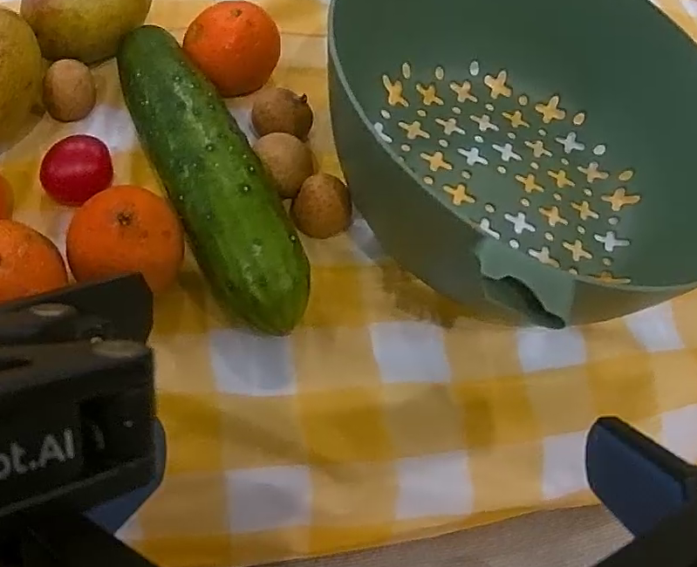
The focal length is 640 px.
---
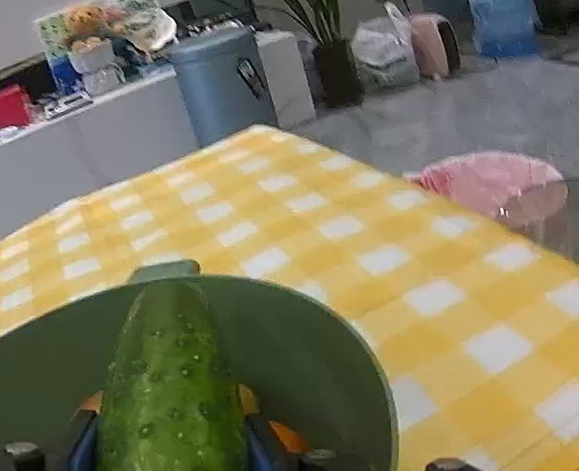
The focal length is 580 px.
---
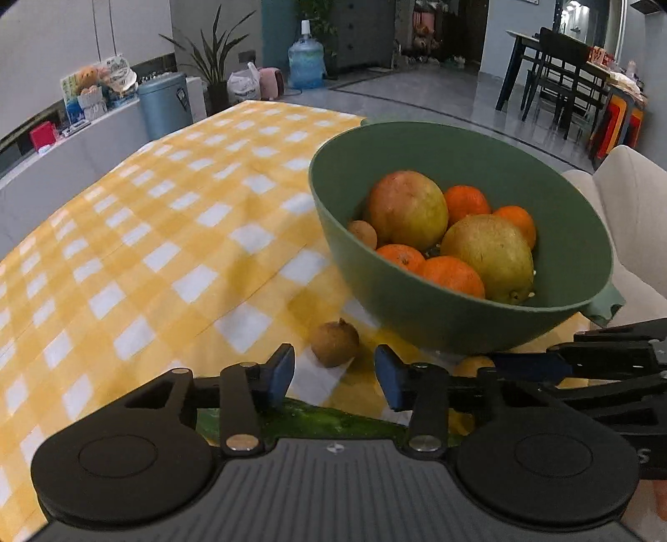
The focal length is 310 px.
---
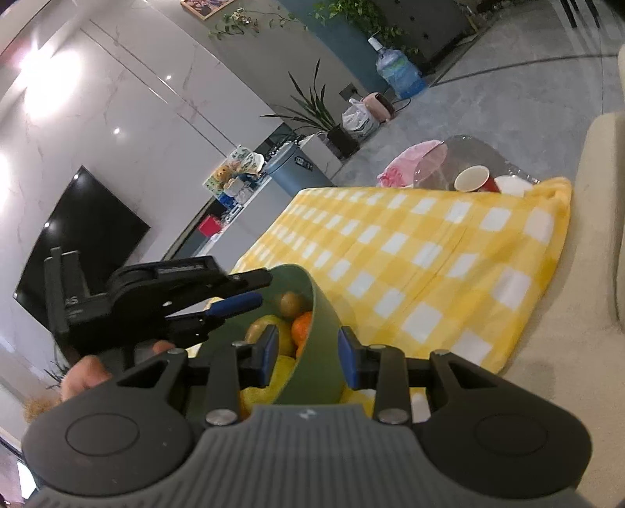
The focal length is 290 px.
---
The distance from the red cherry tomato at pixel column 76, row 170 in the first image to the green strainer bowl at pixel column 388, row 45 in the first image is 16.0 cm.
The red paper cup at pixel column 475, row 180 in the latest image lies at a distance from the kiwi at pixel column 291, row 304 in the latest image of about 43.8 cm.
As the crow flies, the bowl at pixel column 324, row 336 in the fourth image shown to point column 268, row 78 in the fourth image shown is 224.3 cm.
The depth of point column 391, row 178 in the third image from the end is 49.0 cm.
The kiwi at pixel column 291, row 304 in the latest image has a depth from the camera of 31.5 cm.
